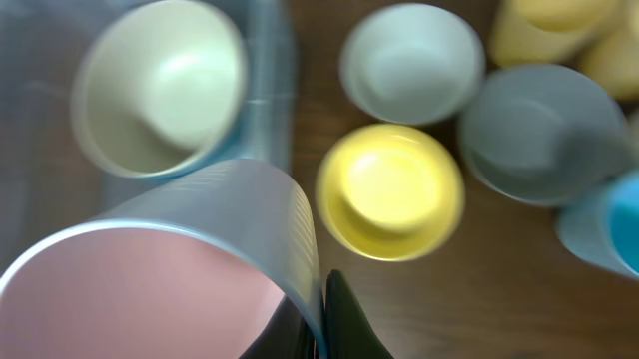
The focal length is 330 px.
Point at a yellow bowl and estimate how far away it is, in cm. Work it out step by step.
Location: (389, 190)
Edge pixels: (377, 258), (403, 127)
Size in pixels = √((403 − 377)² + (258 − 127)²) = 134 px
Physical size ≈ 11.8 cm
Distance = focal length × physical size / size in pixels = 330 × 11.8 / 134 = 29.1 cm
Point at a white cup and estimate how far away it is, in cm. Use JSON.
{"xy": [411, 66], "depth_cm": 33.9}
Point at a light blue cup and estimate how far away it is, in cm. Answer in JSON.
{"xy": [597, 223], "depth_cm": 20.9}
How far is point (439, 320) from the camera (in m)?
0.294
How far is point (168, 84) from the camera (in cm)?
35.1
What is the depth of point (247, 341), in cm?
12.7
